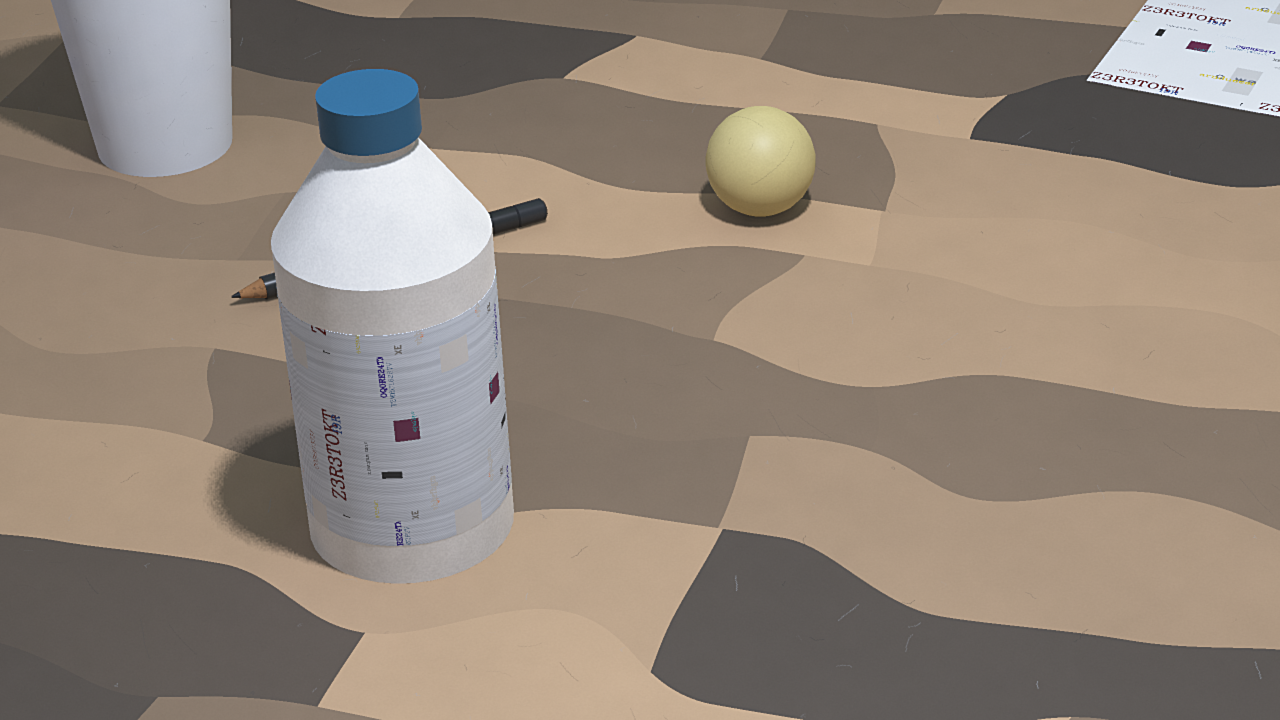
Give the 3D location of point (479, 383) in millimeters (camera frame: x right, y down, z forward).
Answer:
(-49, 7, 738)

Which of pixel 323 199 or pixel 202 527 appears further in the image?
pixel 202 527

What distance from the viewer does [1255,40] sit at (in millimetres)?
1062

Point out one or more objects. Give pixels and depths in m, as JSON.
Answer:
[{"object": "ball", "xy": [760, 161], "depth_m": 0.920}]

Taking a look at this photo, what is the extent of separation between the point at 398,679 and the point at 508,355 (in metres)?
0.178

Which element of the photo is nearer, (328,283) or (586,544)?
(328,283)

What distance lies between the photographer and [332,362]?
0.720 m

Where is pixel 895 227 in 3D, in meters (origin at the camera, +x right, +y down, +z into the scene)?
(0.099, -0.051, 0.938)

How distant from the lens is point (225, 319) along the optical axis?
0.897 metres

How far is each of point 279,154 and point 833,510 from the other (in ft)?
1.090

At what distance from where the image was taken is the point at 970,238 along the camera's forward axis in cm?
92.9

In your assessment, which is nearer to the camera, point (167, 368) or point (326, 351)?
point (326, 351)

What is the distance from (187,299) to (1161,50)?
1.442ft

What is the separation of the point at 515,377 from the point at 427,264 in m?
0.157

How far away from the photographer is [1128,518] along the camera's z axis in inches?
30.64

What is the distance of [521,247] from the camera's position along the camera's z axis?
93.4 cm

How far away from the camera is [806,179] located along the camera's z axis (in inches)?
36.66

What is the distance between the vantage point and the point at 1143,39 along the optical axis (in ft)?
3.500
